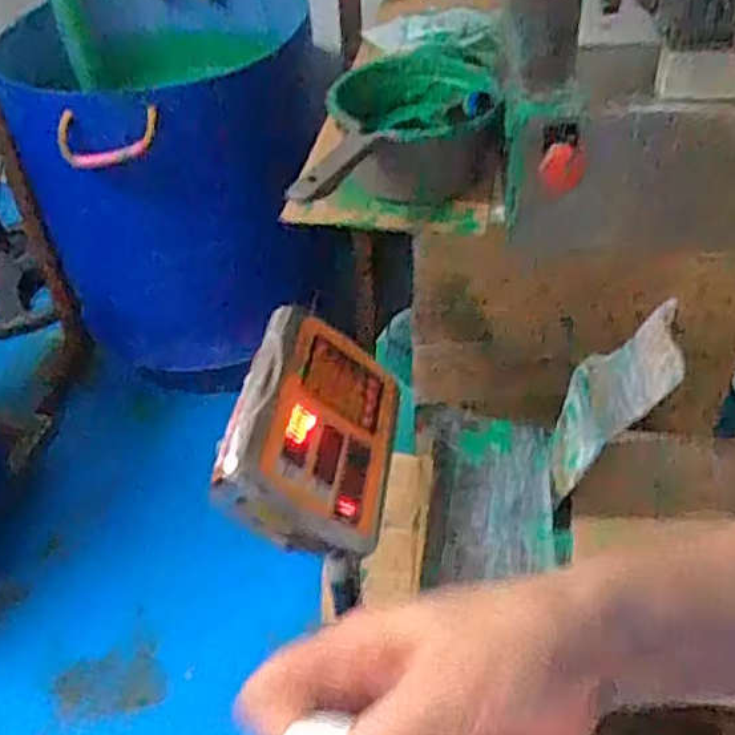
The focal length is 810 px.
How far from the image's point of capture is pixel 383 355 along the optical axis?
4.475ft

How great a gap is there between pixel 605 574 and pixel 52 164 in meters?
1.321

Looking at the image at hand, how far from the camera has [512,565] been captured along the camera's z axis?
0.824 metres

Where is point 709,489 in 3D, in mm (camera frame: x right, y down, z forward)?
(380, 136, 907)

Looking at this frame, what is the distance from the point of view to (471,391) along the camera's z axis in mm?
1230

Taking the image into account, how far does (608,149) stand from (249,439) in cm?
43.2

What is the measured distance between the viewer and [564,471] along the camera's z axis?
0.830 m

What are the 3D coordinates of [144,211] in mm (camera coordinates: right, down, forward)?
(-396, -276, 1431)

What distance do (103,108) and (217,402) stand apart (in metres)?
0.659

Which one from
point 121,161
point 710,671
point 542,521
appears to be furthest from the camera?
point 121,161

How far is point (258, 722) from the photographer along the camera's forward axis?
259mm

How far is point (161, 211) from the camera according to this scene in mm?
1431

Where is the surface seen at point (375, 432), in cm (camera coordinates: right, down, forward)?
(0.8, 6.5, 81.4)

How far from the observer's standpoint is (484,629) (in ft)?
0.854

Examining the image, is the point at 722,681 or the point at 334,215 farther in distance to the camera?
the point at 334,215

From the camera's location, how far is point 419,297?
43.28 inches

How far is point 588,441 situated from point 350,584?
0.324 metres

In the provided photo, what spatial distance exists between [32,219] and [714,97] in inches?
48.10

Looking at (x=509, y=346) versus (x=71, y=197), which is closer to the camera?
(x=509, y=346)

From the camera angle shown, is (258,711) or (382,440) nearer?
(258,711)

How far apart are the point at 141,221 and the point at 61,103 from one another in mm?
247

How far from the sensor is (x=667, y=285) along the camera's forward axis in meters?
1.077

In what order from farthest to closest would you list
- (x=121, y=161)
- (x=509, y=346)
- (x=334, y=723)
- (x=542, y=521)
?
(x=121, y=161)
(x=509, y=346)
(x=542, y=521)
(x=334, y=723)
